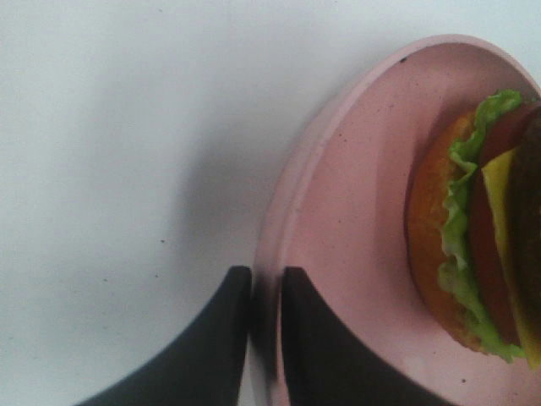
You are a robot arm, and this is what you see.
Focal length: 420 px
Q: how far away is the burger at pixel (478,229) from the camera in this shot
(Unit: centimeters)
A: Close to 14.4 cm.
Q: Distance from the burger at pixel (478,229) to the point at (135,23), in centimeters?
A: Straight line: 13.0 cm.
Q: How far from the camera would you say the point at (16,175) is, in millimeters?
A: I'd estimate 120 mm.
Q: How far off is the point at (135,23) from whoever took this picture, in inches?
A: 5.2 in or so.
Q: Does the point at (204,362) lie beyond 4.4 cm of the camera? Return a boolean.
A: True
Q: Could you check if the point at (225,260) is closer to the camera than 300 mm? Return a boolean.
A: True
